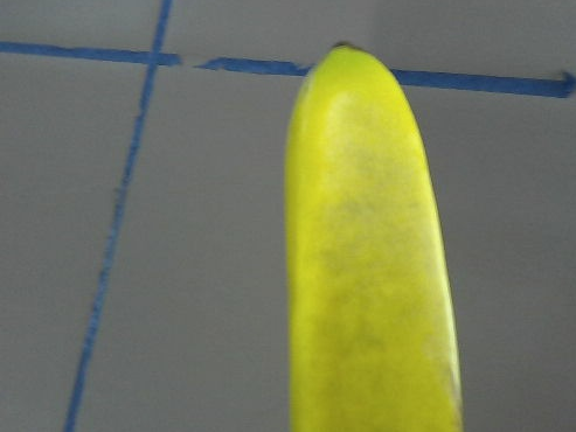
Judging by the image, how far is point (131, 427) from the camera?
40.2cm

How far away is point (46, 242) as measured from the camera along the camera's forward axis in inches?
18.20

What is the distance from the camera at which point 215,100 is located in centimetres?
41.1

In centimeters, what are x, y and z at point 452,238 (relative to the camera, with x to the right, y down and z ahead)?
(10.0, 1.4, 32.3)

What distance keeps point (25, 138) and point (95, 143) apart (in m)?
0.08

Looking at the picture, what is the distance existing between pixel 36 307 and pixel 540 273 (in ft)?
1.27

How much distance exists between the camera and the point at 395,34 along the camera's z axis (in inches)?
14.06

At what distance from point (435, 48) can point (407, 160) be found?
0.24 meters

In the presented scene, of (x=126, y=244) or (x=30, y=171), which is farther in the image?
(x=30, y=171)

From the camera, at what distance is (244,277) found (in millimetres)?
380

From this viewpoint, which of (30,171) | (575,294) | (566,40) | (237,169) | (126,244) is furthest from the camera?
(30,171)

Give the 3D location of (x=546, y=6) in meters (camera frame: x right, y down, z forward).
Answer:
(0.156, -0.127, 0.319)

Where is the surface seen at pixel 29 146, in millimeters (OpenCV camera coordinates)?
(-225, -61, 486)

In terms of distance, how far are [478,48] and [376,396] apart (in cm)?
28.5

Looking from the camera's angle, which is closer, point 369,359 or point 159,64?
point 369,359

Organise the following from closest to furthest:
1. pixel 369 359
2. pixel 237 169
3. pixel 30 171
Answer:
pixel 369 359
pixel 237 169
pixel 30 171

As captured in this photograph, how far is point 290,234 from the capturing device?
12.9 cm

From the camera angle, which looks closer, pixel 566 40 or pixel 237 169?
pixel 566 40

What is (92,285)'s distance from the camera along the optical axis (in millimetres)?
435

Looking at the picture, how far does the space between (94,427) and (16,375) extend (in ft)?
0.30

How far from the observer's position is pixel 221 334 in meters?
0.38

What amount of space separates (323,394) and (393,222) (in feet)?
0.13

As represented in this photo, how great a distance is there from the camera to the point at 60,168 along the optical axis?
1.532ft
